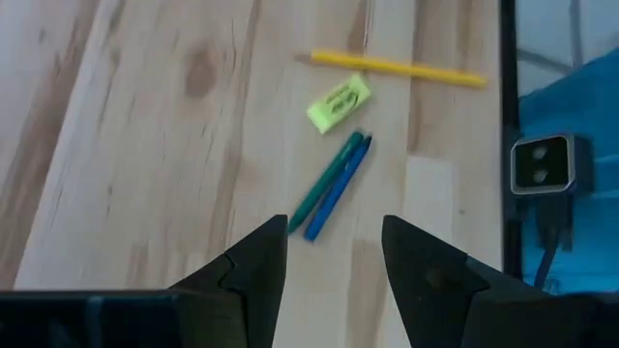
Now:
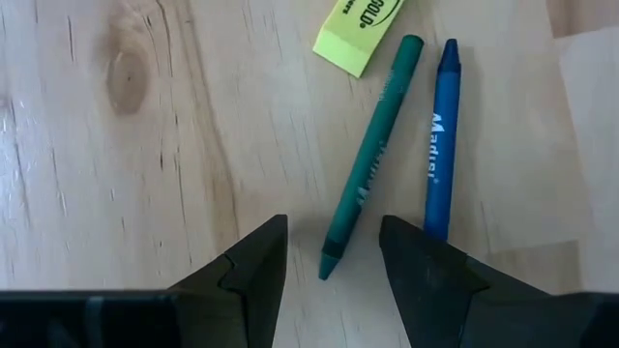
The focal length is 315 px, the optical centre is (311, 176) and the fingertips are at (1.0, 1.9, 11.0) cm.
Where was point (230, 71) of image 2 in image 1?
[260, 102]
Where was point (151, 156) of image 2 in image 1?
[198, 126]
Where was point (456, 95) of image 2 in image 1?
[361, 157]
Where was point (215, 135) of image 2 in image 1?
[240, 131]
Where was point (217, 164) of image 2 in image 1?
[235, 147]
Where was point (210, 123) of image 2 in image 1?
[239, 124]
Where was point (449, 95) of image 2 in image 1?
[358, 156]
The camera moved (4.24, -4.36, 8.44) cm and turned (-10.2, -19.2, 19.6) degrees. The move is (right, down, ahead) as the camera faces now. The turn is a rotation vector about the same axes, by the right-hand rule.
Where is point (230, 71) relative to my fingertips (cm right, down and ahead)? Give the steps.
Same point in image 1: (260, 102)
Lens distortion: small
With the camera's turn undone = (260, 102) rotated by (10.2, 19.2, -19.6) degrees = (332, 46)
Disparity in x = 332 - 230 = 102 px
Pixels from centre = 332 - 311 = 21 px
Depth = (focal length * move right - pixels from centre * move ahead) / disparity = (315 * 4.24 - 21 * 8.44) / 102 = (1335.6 - 177.24) / 102 = 1158.36 / 102 = 11.4 cm
Right of the camera = (x - centre x) * depth / focal length = (230 - 311) * 11.4 / 315 = -2.9 cm
Down from the camera = (y - centre y) * depth / focal length = (71 - 176) * 11.4 / 315 = -3.8 cm
Offset = (right, down, depth) - fingertips = (-2.9, -3.8, 11.4) - (1.0, 1.9, 11.0) = (-3.9, -5.7, 0.4) cm
Between the fingers? no
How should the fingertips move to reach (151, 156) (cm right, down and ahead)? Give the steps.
Same point in image 1: (198, 126)
Lens distortion: small
With the camera's turn undone = (198, 126) rotated by (10.2, 19.2, -19.6) degrees = (285, 95)
Disparity in x = 285 - 151 = 134 px
Pixels from centre = 285 - 311 = -26 px
Depth = (focal length * move right - pixels from centre * move ahead) / disparity = (315 * 4.24 - (-26) * 8.44) / 134 = (1335.6 - (-219.44)) / 134 = 1555.04 / 134 = 11.6 cm
Right of the camera = (x - centre x) * depth / focal length = (151 - 311) * 11.6 / 315 = -5.9 cm
Down from the camera = (y - centre y) * depth / focal length = (156 - 176) * 11.6 / 315 = -0.7 cm
Offset = (right, down, depth) - fingertips = (-5.9, -0.7, 11.6) - (1.0, 1.9, 11.0) = (-6.9, -2.6, 0.6) cm
Between the fingers? no
